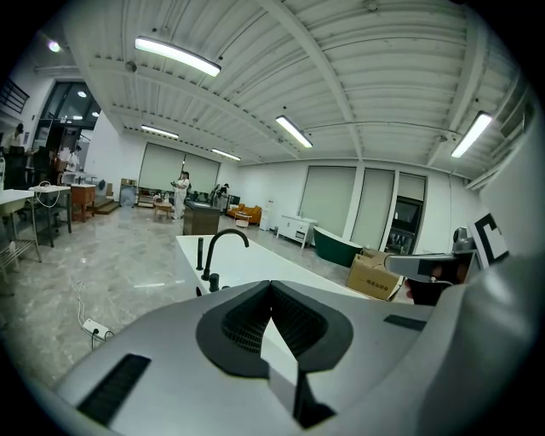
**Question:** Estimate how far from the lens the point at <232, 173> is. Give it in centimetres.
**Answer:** 604.7cm

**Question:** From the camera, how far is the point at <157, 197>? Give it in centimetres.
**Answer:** 296.7cm

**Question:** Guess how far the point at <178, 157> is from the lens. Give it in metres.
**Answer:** 4.022m

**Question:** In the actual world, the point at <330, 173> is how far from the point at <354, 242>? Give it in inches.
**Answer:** 81.8in

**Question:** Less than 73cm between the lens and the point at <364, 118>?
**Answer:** nope

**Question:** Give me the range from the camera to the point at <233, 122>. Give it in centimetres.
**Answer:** 267.8cm

